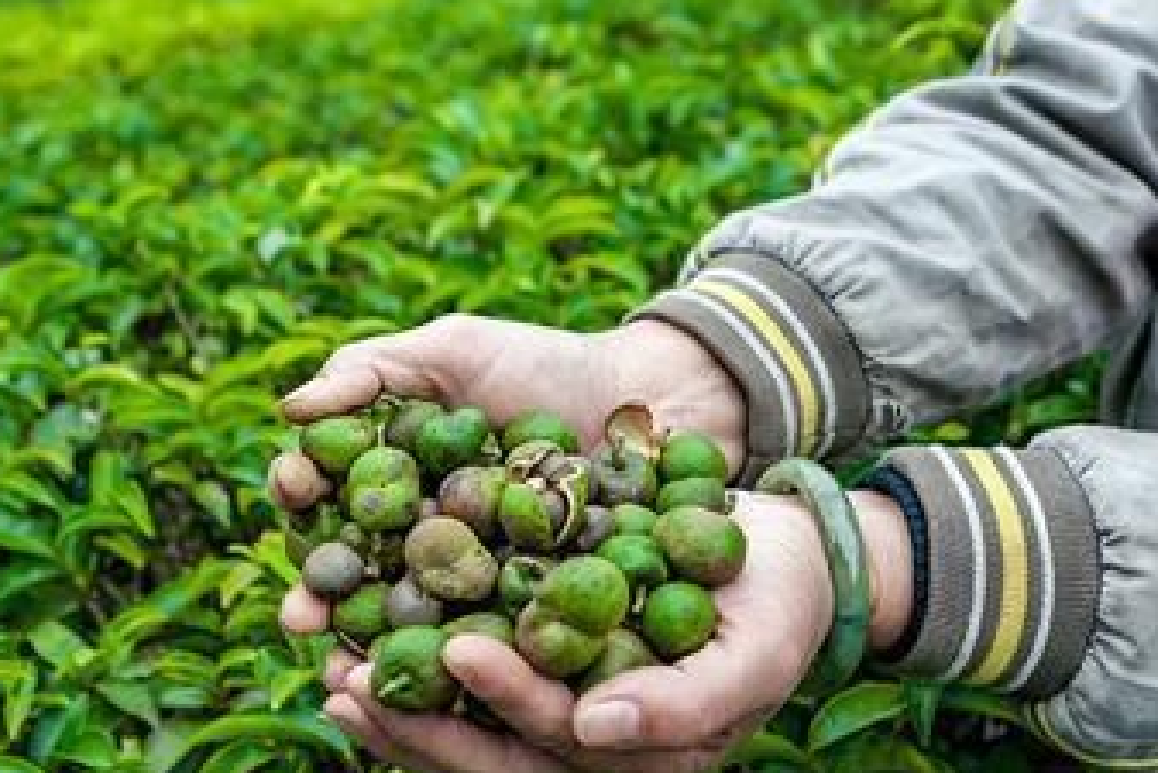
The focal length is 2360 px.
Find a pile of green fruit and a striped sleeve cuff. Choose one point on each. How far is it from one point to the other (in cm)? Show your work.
Pile of green fruit: at (506, 541), depth ≈ 84.7 cm
Striped sleeve cuff: at (1001, 568), depth ≈ 81.5 cm
Gap across the image ≈ 17.1 cm
Depth gap = 84.7 - 81.5 = 3.2 cm
Distance = √(gap across the image² + depth gap²) = √(17.1² + 3.2²) = 17.4 cm
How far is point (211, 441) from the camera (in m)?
1.134
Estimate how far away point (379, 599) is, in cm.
85.0
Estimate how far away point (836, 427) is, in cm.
98.1
